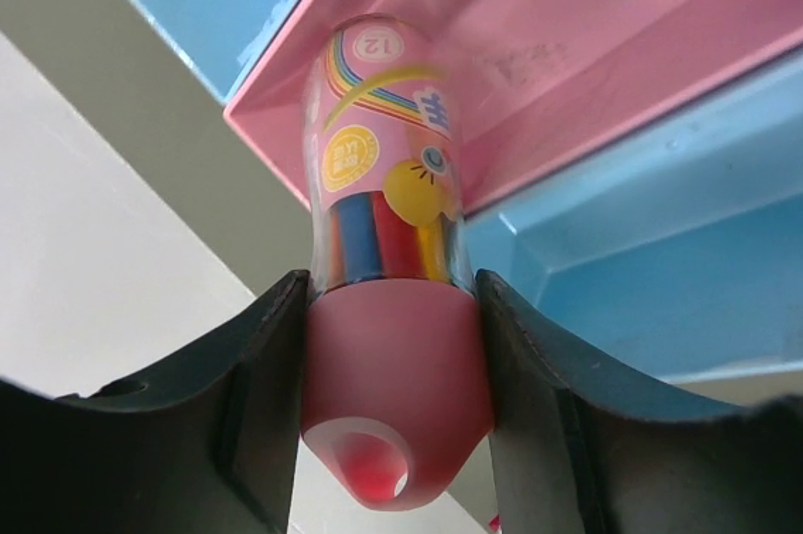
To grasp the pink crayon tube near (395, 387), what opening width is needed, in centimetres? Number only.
3.7
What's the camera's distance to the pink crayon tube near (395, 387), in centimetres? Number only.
10.6
